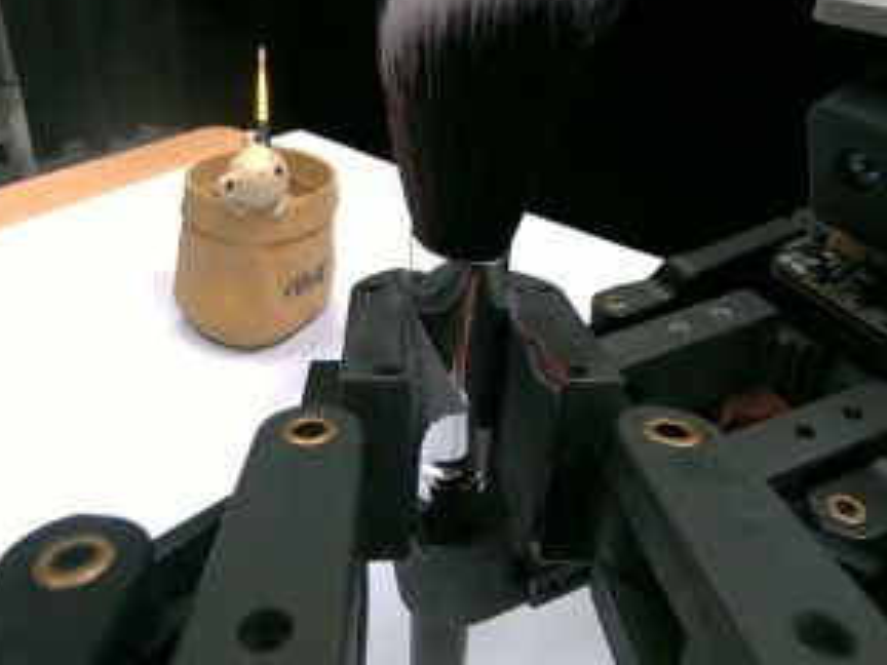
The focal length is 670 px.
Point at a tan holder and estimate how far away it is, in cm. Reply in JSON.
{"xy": [257, 257], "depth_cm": 30.0}
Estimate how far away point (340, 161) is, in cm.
54.7
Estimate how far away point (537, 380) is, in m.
0.081
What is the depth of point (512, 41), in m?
0.074
